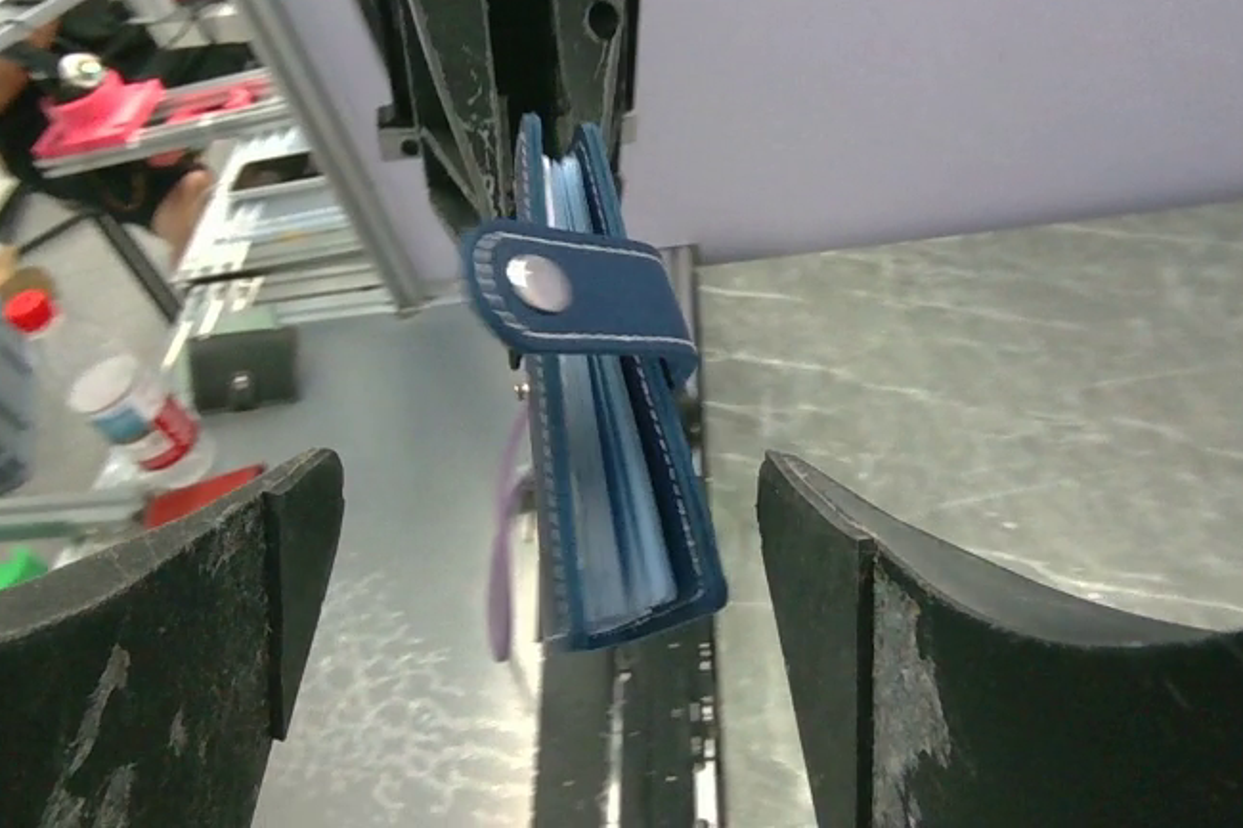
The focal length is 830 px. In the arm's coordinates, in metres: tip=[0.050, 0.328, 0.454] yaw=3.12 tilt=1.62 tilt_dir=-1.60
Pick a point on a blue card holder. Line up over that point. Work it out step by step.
Blue card holder: pixel (570, 291)
Going straight down, the gripper lands at: (550, 469)
Gap right in the picture ≈ 0.011 m
Gap up in the picture ≈ 0.007 m
Picture right, in the arm's axes = (cos(yaw), sin(yaw)) = (cos(3.12), sin(3.12)) = (-1.000, 0.022)
Picture up, in the arm's axes = (-sin(yaw), cos(yaw)) = (-0.022, -1.000)
Move = gap right * picture right + gap up * picture up = 0.011 * (-1.000, 0.022) + 0.007 * (-0.022, -1.000) = (-0.011, -0.007) m
Target = tip + move = (0.050, 0.328) + (-0.011, -0.007) = (0.039, 0.321) m
Distance to move = sqrt((-0.011)^2 + (-0.007)^2) = 0.013 m
Lined up to begin with (within 0.02 m)? 0.013 < 0.02, so yes
